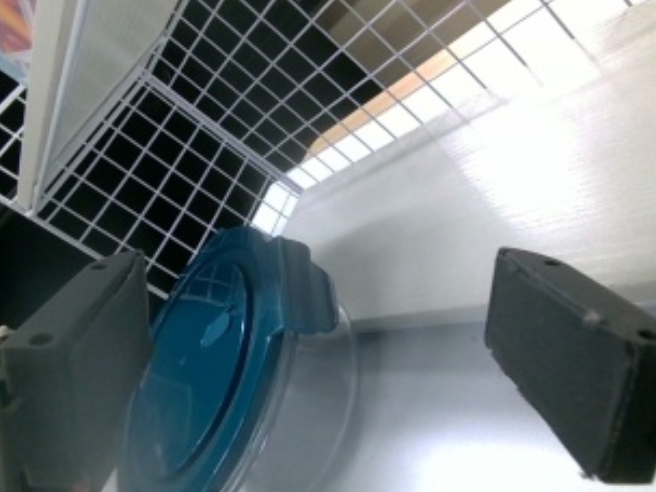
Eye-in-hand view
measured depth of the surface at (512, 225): 202 mm
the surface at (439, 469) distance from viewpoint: 174 mm
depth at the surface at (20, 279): 1141 mm
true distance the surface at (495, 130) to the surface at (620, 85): 59 mm
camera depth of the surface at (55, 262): 1199 mm
